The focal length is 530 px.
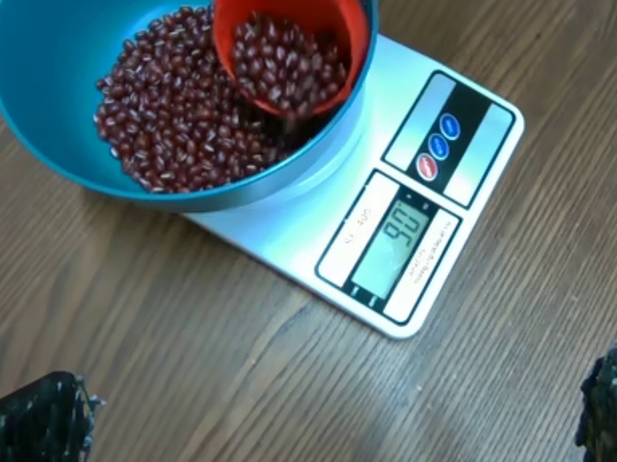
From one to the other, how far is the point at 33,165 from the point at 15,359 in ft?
0.38

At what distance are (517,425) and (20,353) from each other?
0.27m

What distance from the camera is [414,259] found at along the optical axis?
0.27 metres

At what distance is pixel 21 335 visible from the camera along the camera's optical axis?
0.29m

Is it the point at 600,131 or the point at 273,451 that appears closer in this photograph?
the point at 273,451

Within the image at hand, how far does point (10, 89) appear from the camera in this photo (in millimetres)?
225

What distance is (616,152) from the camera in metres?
0.30

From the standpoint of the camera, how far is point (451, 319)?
10.97 inches

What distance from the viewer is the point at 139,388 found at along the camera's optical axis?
11.08 inches

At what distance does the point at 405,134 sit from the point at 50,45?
0.18 meters

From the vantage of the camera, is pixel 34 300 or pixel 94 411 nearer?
pixel 94 411

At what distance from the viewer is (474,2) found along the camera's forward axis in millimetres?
337

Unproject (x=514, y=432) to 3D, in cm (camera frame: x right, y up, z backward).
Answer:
(10.5, -10.2, -26.0)

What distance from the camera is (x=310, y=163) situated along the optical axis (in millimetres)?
228

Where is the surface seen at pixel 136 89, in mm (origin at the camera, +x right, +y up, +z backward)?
(-89, 74, -276)

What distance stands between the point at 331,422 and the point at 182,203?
5.45 inches

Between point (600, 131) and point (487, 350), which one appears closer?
point (487, 350)
